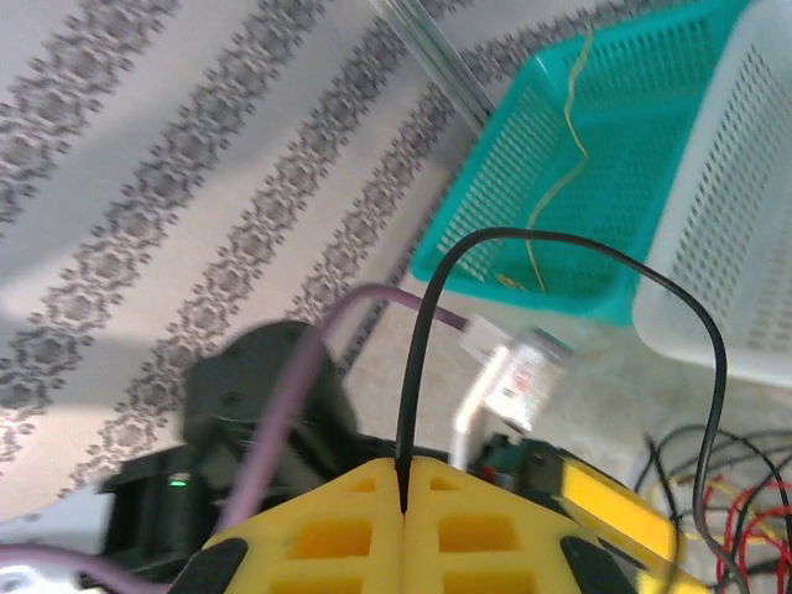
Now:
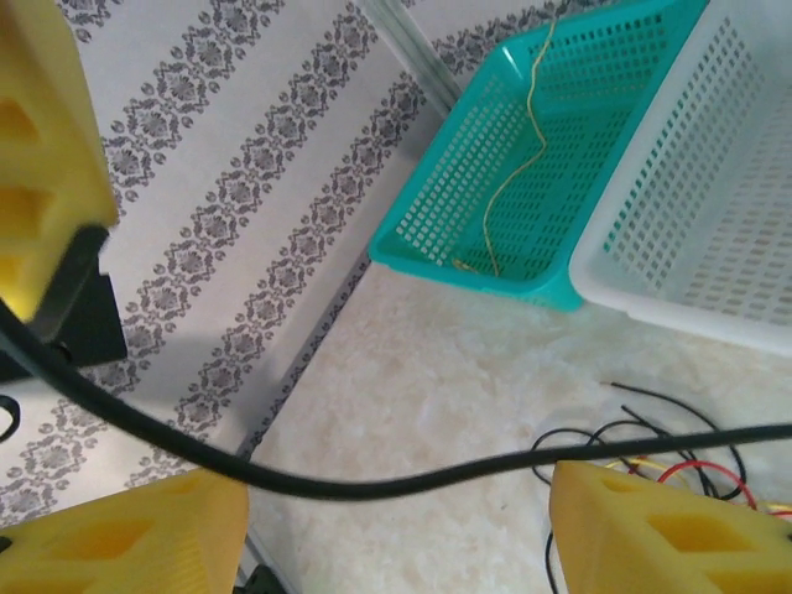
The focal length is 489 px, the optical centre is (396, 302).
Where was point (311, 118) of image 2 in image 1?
[343, 134]
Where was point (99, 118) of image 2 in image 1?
[140, 142]
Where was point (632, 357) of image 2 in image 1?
[691, 373]
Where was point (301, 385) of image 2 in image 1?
hidden
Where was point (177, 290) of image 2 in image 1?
[216, 309]
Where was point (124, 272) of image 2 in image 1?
[165, 294]
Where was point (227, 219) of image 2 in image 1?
[262, 237]
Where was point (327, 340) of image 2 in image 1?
[363, 355]
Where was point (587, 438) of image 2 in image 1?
[646, 454]
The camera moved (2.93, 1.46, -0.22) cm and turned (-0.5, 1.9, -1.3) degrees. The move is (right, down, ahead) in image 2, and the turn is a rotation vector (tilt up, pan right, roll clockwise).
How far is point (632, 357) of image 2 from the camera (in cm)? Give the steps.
Same point in image 1: (691, 373)
Lens distortion: small
Without the rotation = (691, 373) rotated by (0.5, -1.9, 1.3) degrees = (667, 374)
Shift in x = 667 - 632 = 35 px
Pixels from centre = 667 - 396 = 271 px
Depth = (focal length × move right - pixels from centre × move ahead) / shift = (489 × 2.93 - 271 × (-0.22)) / 35 = (1432.77 - (-59.62)) / 35 = 1492.39 / 35 = 42.6 cm
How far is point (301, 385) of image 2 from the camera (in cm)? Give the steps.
Same point in image 1: hidden, so can't triangulate
Estimated depth ≈ 70.6 cm
